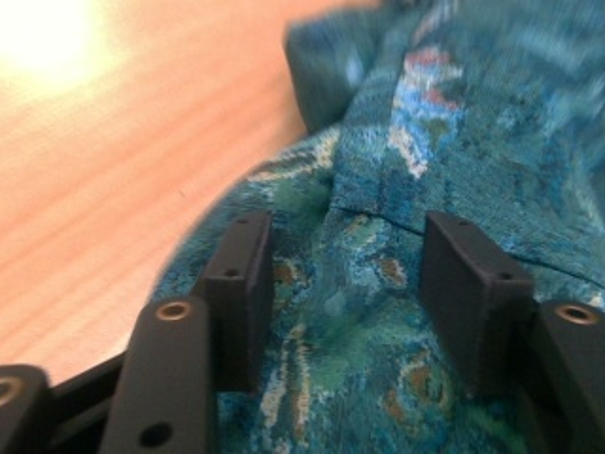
Q1. Is the cloth at 496,142 further away from the camera than the spot at pixel 42,182? (yes/no)
A1. no

Q2. Depth to the spot at pixel 34,354, please. Give it in millimeters. Number only.
A2. 112

Q3. For this photo, is the spot at pixel 12,207 or the spot at pixel 456,267 closer to the camera?
A3. spot at pixel 456,267

Q4. distance camera the spot at pixel 235,159
Give it in millimeters. Number only.
A4. 147

Q5. How far apart, point to point, are the cloth at 496,142 and the spot at pixel 34,354? Give it in millimeters. Number only.
A5. 135

